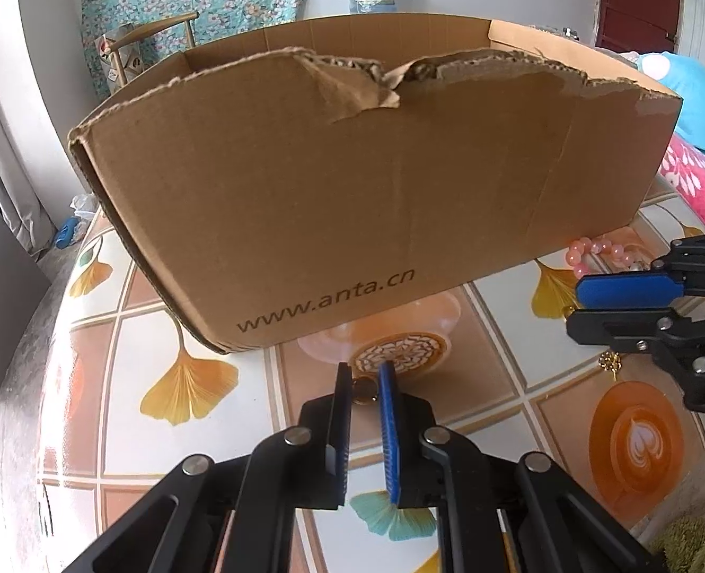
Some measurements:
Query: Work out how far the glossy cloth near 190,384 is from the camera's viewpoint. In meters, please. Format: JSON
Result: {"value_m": 0.127}
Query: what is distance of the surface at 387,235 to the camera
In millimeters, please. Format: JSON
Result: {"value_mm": 109}
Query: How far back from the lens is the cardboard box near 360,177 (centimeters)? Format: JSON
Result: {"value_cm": 8.7}
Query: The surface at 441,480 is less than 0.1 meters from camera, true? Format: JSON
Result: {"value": true}
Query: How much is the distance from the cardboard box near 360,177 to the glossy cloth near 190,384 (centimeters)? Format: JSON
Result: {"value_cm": 11.2}
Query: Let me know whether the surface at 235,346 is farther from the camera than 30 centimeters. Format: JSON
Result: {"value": false}
